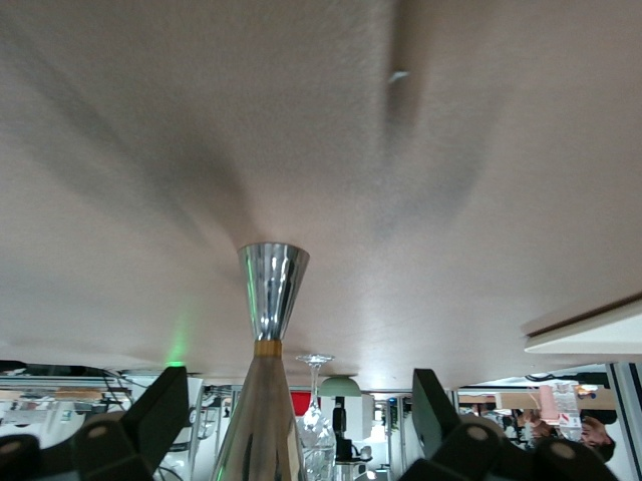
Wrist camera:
(1) Is the vessel at (x=270, y=292) on the gripper's right or left side?
Solution: left
(2) After going 0.77 inches forward, am I still short of the vessel at (x=270, y=292)? True or false?
Solution: True
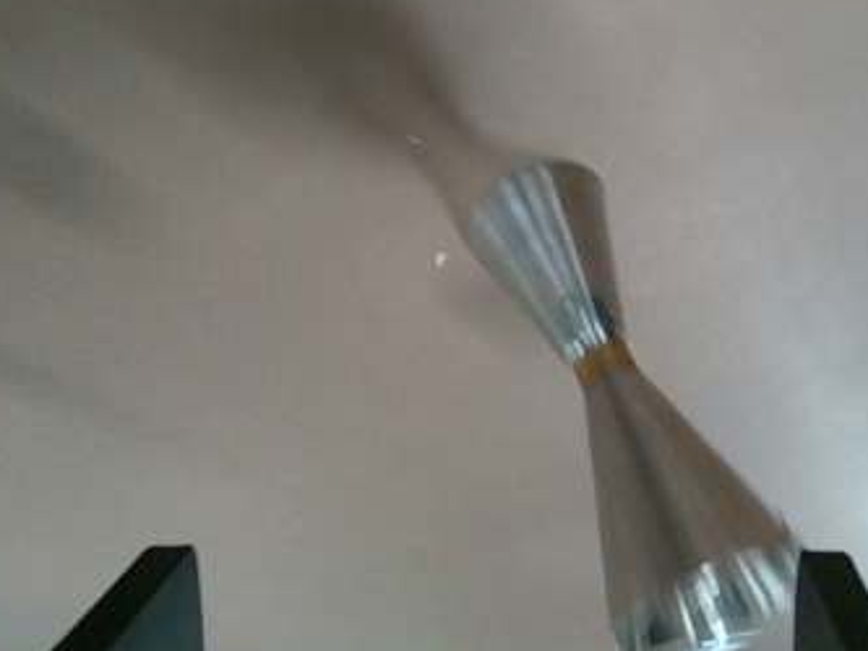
(3) Is the metal hourglass-shaped measure at (x=606, y=389) on the gripper's right or left side?
Solution: right
(4) After going 5 inches forward, am I still short of the metal hourglass-shaped measure at (x=606, y=389)? True or false?
Solution: False
